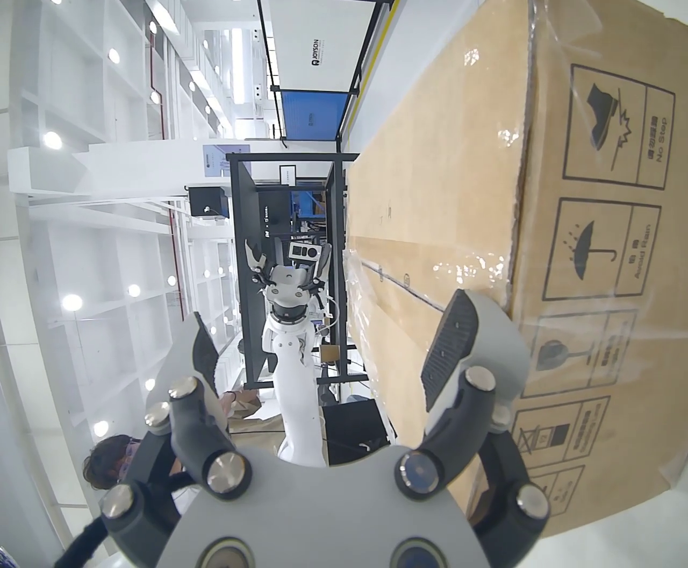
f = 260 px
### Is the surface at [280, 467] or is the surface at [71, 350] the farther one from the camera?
the surface at [71, 350]

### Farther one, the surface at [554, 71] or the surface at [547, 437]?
the surface at [547, 437]

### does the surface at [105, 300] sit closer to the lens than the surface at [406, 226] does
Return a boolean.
false

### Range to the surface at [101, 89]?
118.2 inches

